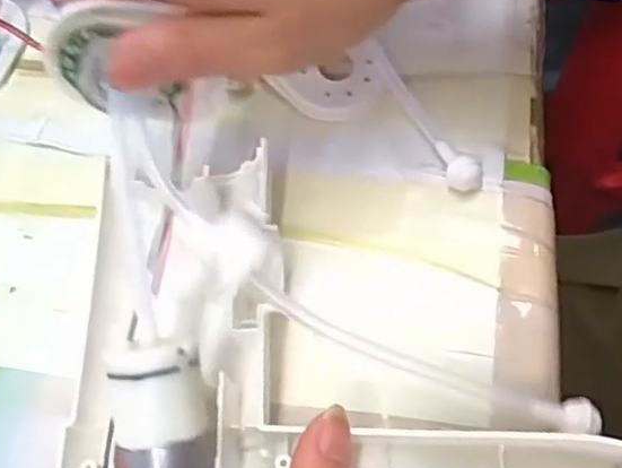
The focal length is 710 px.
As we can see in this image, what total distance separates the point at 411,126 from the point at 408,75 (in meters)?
0.04

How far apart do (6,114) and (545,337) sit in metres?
0.24

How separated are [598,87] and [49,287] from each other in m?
1.06

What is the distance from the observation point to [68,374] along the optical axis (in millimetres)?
255

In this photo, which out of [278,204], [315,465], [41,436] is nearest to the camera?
[315,465]

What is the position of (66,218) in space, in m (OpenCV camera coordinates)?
(-0.099, -0.006, 0.287)

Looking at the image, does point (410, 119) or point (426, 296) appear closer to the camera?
point (426, 296)

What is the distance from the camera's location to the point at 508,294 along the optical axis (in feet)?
0.84

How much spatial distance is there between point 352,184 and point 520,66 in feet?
0.31

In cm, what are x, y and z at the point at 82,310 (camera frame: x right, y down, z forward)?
(-8.6, 2.9, 26.7)

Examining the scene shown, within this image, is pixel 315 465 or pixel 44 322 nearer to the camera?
pixel 315 465

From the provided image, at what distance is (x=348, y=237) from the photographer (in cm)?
27.0

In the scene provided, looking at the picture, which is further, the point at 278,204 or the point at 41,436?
the point at 278,204

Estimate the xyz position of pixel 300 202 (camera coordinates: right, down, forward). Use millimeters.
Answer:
(-4, -12, 281)

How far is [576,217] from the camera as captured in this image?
1044 mm

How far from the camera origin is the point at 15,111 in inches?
12.42

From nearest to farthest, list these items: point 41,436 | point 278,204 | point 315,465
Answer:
point 315,465 → point 41,436 → point 278,204

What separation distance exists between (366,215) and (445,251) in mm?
34

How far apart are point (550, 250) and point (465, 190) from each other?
0.04 meters

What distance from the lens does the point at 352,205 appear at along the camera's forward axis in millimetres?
278

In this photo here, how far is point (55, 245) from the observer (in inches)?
11.09

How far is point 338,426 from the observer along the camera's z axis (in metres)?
0.20

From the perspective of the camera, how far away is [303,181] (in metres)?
0.28
